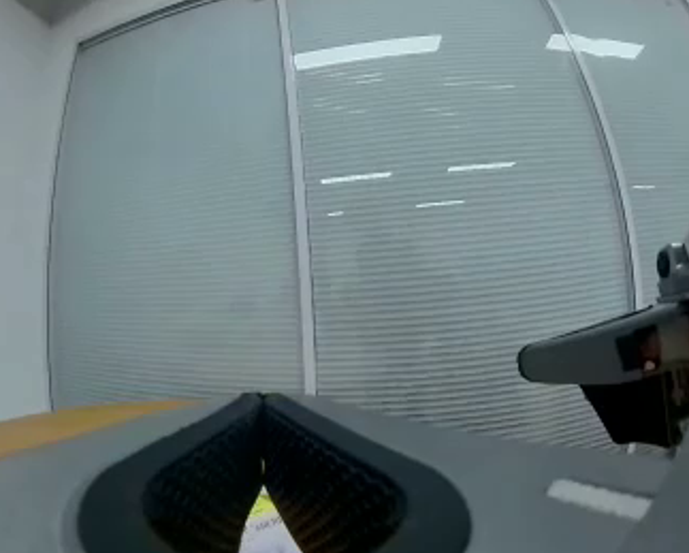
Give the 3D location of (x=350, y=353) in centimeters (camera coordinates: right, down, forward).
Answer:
(2.3, 23.4, 99.0)

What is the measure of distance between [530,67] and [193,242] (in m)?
1.407

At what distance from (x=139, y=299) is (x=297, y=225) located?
2.079 feet

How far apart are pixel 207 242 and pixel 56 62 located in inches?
57.45

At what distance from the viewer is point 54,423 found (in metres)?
0.577

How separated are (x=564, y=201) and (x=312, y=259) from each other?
0.865 meters

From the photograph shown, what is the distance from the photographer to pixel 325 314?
0.995 meters

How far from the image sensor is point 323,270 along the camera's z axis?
1.003m

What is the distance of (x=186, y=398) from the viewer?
3.209 feet

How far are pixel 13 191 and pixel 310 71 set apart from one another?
1.423m

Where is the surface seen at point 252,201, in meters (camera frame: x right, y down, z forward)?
(-0.300, -0.248, 1.015)

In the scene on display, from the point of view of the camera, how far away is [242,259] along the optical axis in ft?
3.296

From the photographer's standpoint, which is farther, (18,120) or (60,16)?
(60,16)

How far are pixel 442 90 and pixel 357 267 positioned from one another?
27.18 inches

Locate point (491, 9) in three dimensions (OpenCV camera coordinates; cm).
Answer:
(66.4, -104.2, 105.0)

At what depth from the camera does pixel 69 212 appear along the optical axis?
1017 mm

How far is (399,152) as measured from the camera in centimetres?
102.1

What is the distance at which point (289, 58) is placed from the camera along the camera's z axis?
3.397 feet

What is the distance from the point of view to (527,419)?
97.9 centimetres
